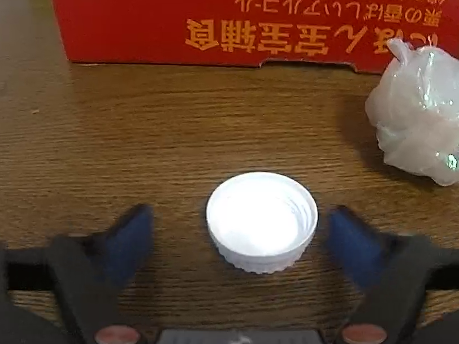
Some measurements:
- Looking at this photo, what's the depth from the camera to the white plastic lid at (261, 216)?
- 15.0 cm
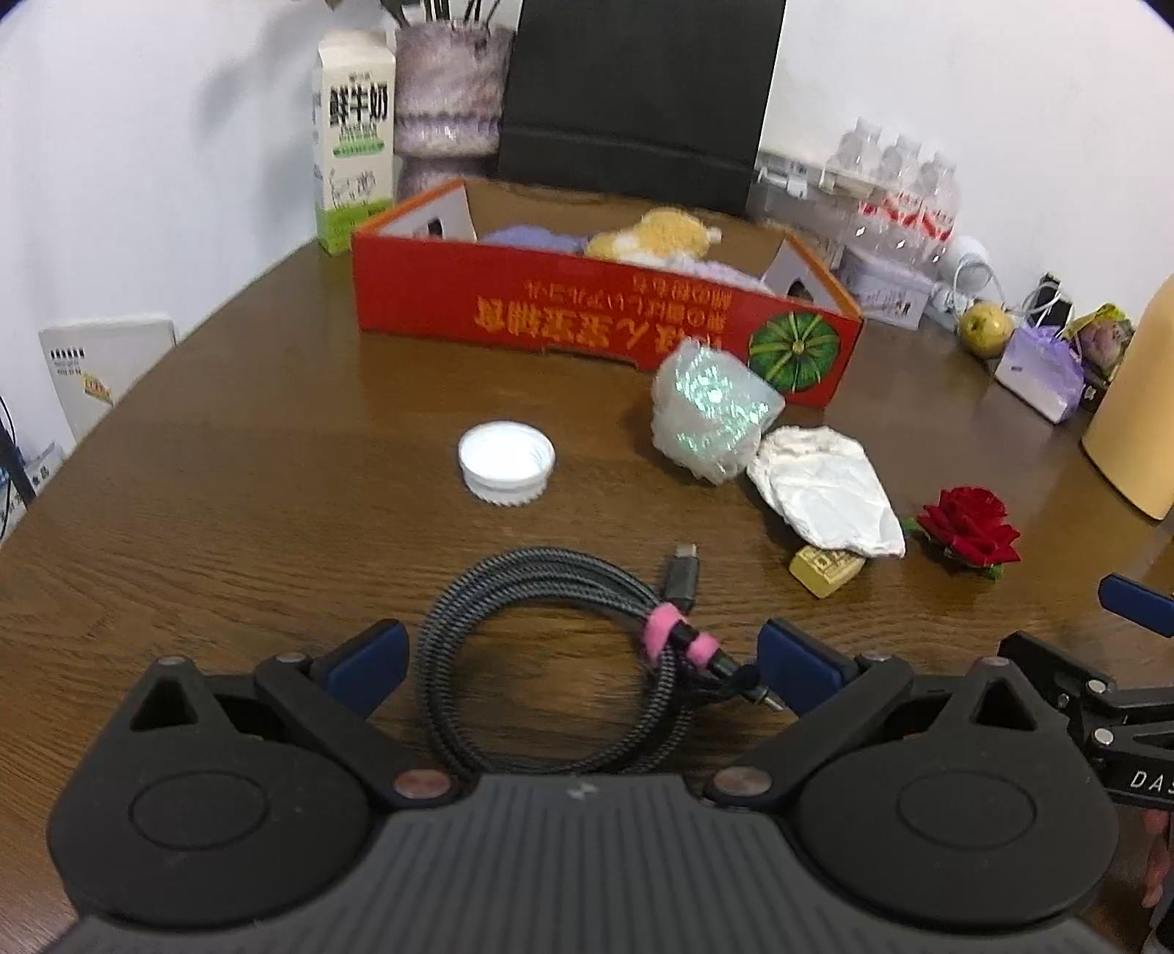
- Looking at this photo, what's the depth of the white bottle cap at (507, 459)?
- 22.9 cm
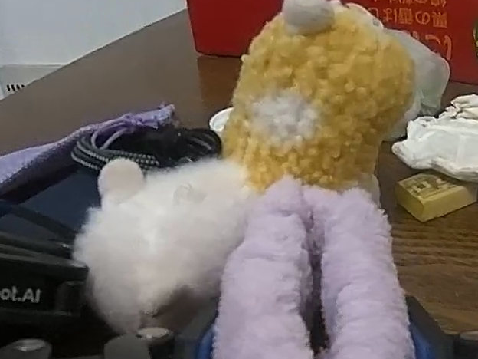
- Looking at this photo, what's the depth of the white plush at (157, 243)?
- 15.6 cm
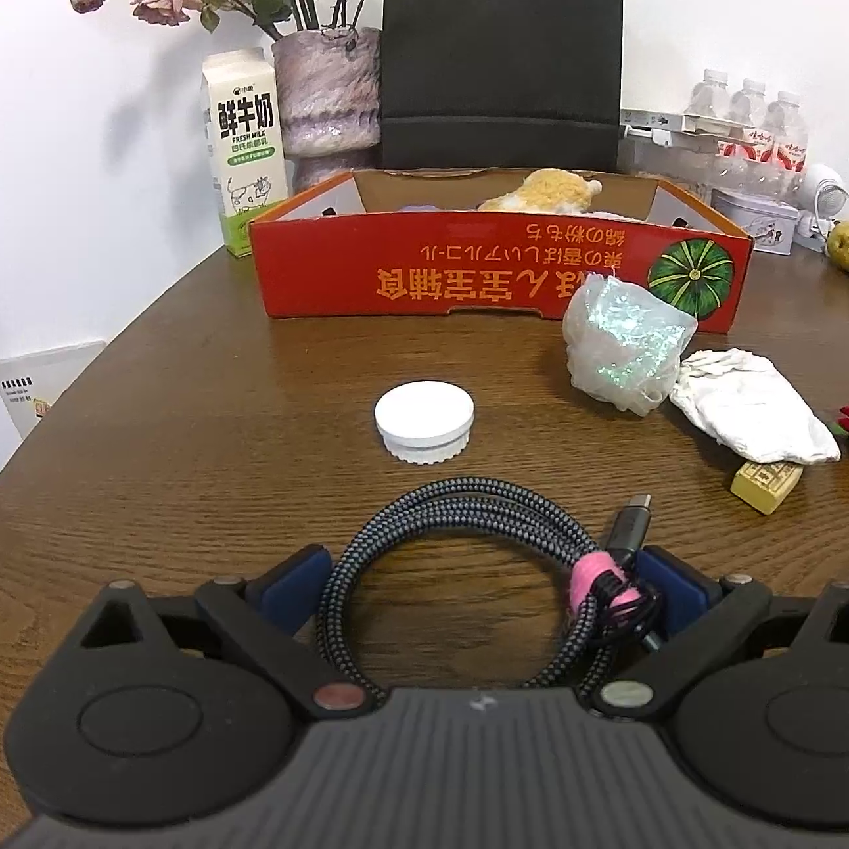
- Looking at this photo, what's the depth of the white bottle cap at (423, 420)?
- 19.4 cm
